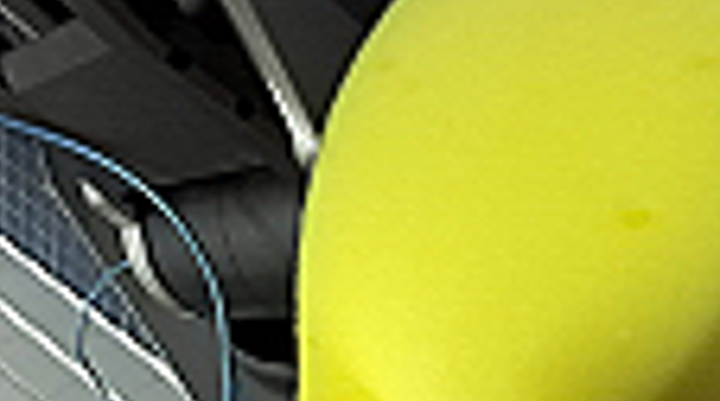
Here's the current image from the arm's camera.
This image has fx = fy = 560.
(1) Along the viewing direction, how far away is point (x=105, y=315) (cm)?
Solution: It's roughly 110.5cm from the lens.
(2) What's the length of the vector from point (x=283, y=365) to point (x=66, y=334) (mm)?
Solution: Estimated: 857mm.
